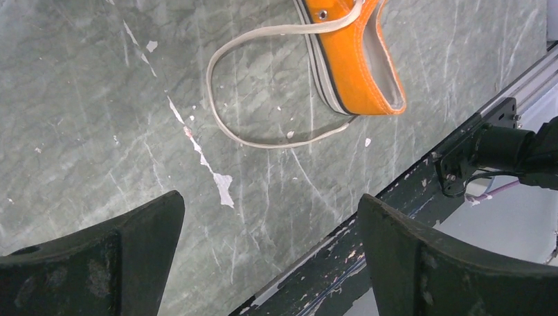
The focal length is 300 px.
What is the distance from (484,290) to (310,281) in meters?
0.322

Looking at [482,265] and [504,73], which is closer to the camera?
[482,265]

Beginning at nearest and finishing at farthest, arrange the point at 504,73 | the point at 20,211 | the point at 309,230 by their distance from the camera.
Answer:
1. the point at 20,211
2. the point at 309,230
3. the point at 504,73

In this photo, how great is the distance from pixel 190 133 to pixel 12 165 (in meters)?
0.119

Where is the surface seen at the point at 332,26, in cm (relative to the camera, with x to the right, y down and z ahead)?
(4.0, -9.9, 22.5)

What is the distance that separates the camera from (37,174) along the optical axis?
205 mm

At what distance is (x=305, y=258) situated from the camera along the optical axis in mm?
343

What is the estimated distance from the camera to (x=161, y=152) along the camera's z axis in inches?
9.50

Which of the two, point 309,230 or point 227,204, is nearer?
point 227,204

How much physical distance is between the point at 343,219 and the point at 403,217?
0.256m

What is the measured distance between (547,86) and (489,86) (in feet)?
0.634

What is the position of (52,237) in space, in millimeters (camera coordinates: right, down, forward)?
(-165, 58, 217)

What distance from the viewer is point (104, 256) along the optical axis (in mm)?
83

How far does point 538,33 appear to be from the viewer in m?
0.487

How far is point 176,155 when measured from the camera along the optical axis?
0.812ft

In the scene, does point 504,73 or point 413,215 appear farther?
point 504,73

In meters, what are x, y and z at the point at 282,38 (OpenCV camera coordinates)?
(0.003, -0.108, 0.271)

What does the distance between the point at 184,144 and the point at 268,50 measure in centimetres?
11.1

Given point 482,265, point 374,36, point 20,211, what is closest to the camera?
point 482,265

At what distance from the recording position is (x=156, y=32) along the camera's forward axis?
22.1 cm

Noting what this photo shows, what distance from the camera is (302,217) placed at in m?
0.326

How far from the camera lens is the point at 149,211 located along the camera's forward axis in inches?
4.45

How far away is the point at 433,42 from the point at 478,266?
1.246 feet
